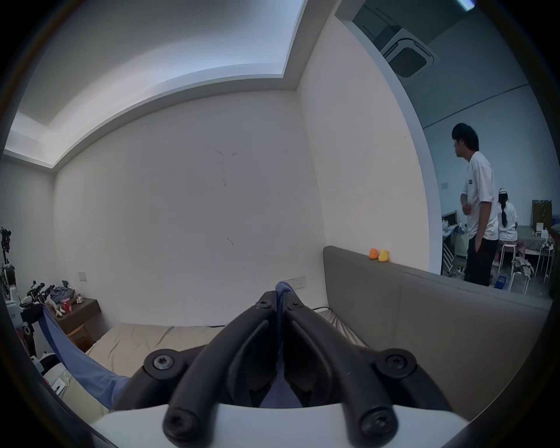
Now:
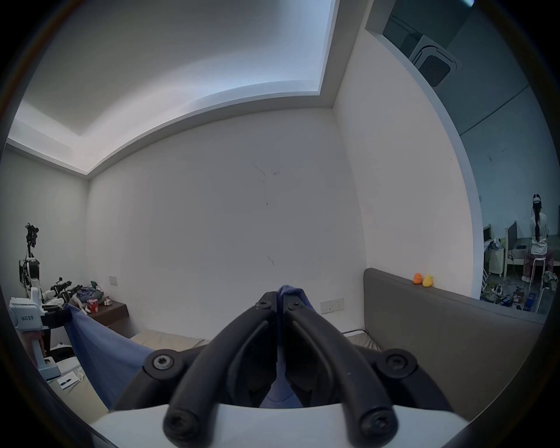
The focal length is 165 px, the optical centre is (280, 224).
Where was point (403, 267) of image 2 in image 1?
[360, 244]
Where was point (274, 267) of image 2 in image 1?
[233, 248]
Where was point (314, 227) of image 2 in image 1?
[272, 207]
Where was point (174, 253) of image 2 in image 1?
[137, 240]
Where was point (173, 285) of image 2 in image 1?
[139, 273]
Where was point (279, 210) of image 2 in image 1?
[237, 190]
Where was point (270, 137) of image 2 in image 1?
[231, 119]
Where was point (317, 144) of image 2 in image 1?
[277, 125]
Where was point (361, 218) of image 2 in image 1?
[319, 197]
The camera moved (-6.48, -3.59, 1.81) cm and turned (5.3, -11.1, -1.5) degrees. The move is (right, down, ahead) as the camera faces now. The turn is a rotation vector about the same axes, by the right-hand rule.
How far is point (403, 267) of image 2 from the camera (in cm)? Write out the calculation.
Same point in image 1: (360, 244)
Lens distortion: too large to triangulate
Depth ≈ 65.7 cm
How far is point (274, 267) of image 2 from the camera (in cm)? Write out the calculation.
Same point in image 1: (233, 248)
Lens distortion: small
With the camera's turn undone = (233, 248) rotated by (-5.3, 11.1, 1.5) degrees = (265, 262)
Parallax in x = 265 - 274 = -9 px, too small to triangulate
Depth ≈ 109.9 cm
